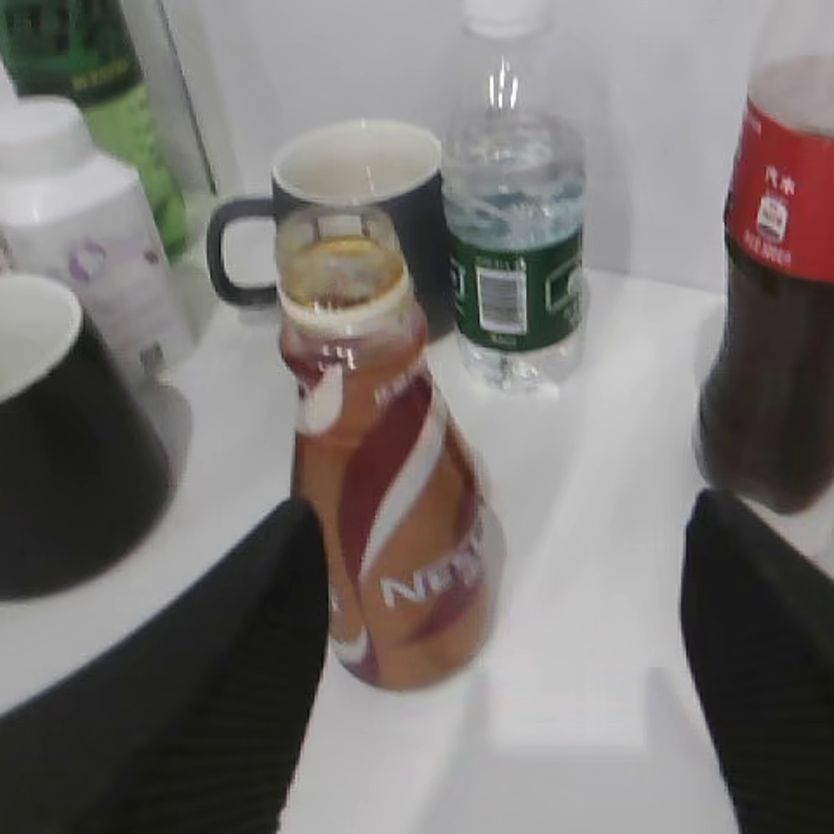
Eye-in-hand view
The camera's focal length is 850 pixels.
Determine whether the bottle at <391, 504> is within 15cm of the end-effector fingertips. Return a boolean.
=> True
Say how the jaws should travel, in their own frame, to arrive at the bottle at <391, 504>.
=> Left by 2.7cm; down by 3.8cm; forward by 7.6cm
